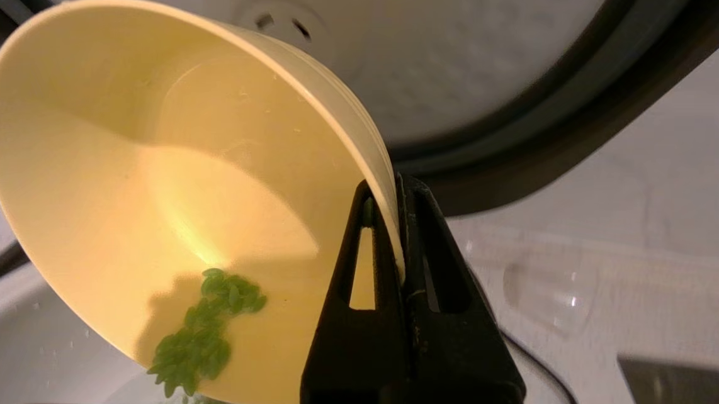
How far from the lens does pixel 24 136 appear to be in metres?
0.139

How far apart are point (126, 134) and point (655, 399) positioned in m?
0.499

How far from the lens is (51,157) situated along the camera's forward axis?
150mm

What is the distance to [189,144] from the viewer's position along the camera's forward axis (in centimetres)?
17.6

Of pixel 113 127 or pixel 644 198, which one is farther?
pixel 644 198

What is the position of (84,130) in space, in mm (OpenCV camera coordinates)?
(-106, -28, 154)

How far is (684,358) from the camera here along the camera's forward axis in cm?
43.4

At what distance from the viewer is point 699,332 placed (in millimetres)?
459

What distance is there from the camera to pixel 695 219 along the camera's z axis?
1.302 feet

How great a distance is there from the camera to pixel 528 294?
0.440 m

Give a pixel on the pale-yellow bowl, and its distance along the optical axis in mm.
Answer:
[137,198], 181 mm

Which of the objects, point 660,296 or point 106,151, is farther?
point 660,296

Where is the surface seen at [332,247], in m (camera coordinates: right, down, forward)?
(-0.012, 0.021, 0.183)

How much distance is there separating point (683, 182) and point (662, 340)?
0.184 meters

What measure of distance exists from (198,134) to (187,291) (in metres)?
0.074

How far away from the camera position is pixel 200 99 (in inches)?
6.44

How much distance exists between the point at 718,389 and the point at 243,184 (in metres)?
0.530
